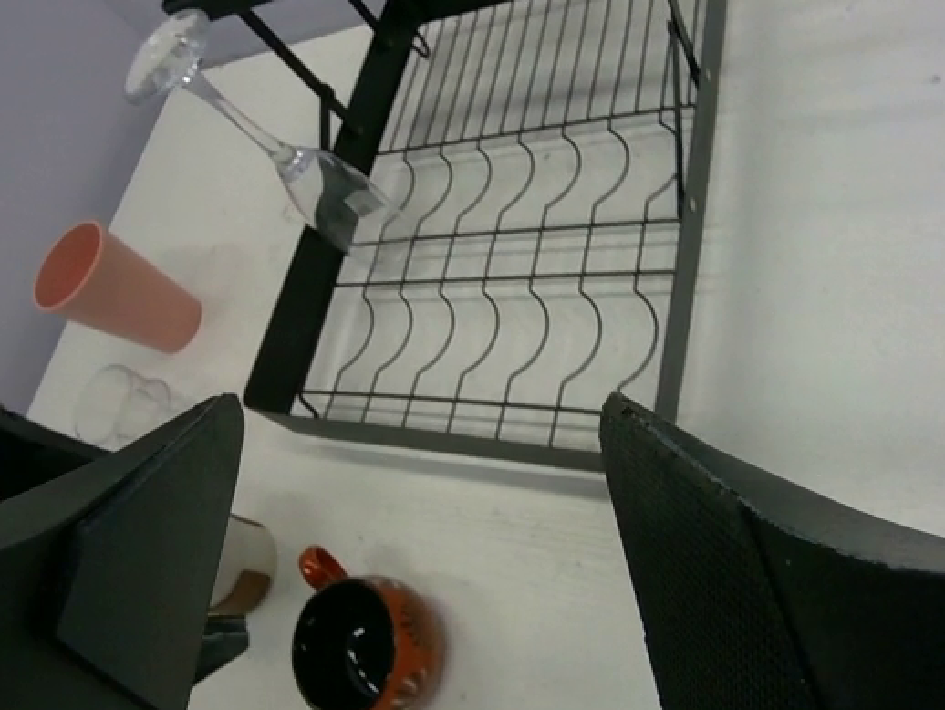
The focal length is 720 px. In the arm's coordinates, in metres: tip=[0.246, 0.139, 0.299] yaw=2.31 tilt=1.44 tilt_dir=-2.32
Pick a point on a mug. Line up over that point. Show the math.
Mug: at (369, 637)
Going straight down, the gripper lands at: (719, 598)
Offset right in the image ≈ -0.203 m
Offset up in the image ≈ -0.009 m
Image right, in the arm's axes = (cos(yaw), sin(yaw)) = (cos(2.31), sin(2.31)) = (-0.674, 0.739)
Image up, in the arm's axes = (-sin(yaw), cos(yaw)) = (-0.739, -0.674)
Move = offset right × image right + offset up × image up = -0.203 × (-0.674, 0.739) + (-0.009) × (-0.739, -0.674) = (0.143, -0.144) m
Target = tip + move = (0.246, 0.139) + (0.143, -0.144) = (0.389, -0.005) m
Distance to move = √(0.143² + (-0.144)²) = 0.203 m
Lined up to begin with (within 0.02 m)? 0.203 ≥ 0.02, so no
